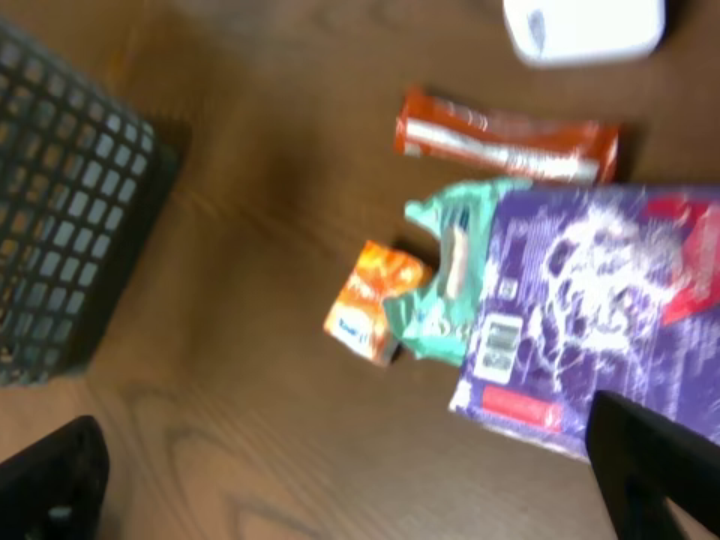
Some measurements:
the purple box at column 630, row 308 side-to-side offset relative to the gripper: Right by 13 centimetres.
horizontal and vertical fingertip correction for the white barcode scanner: Right by 14 centimetres and up by 8 centimetres.
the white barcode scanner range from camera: 30 centimetres.
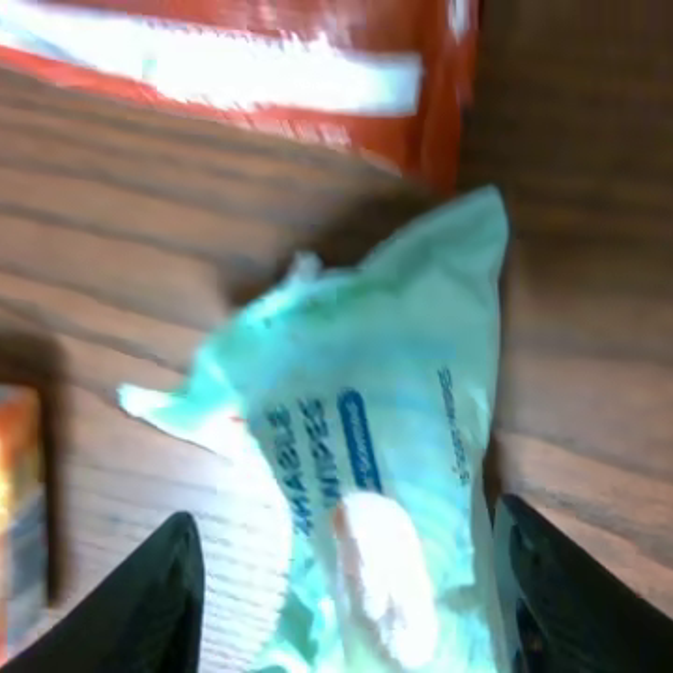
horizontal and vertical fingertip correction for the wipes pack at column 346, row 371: Right by 0 centimetres and up by 2 centimetres.
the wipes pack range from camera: 11 centimetres.
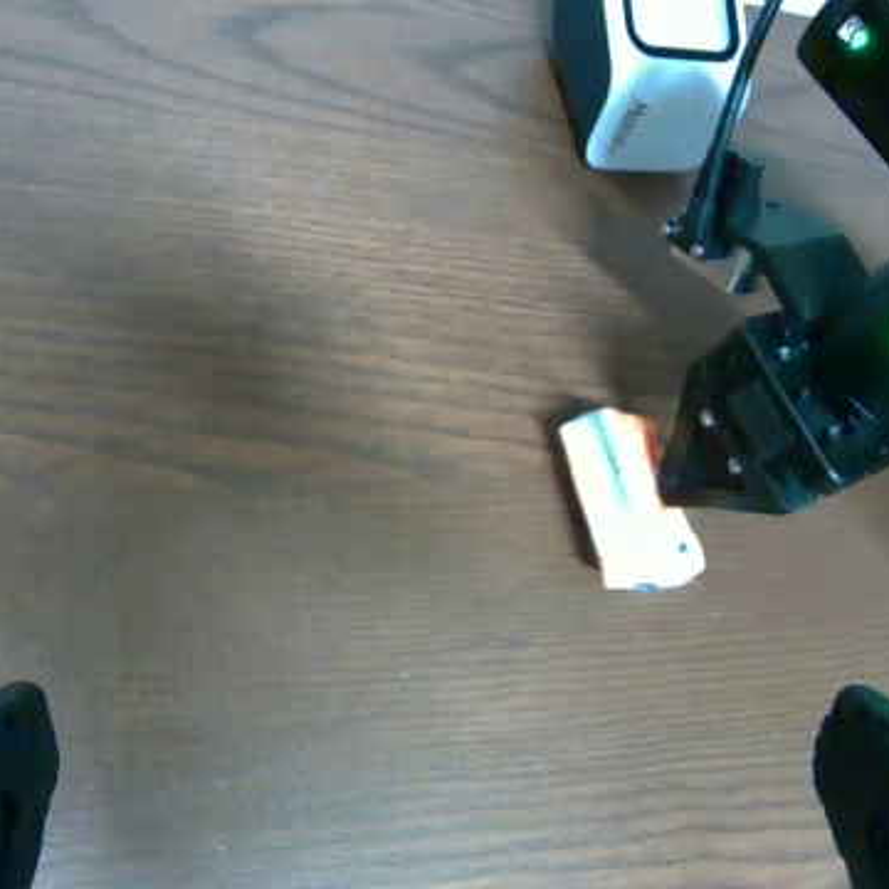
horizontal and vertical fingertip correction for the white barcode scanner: Right by 10 centimetres and up by 7 centimetres.
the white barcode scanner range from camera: 40 centimetres.
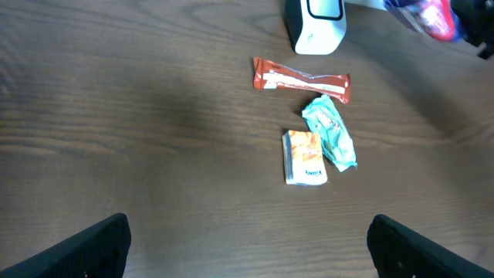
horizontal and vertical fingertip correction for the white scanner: Right by 11 centimetres and up by 7 centimetres.
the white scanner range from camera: 40 centimetres.
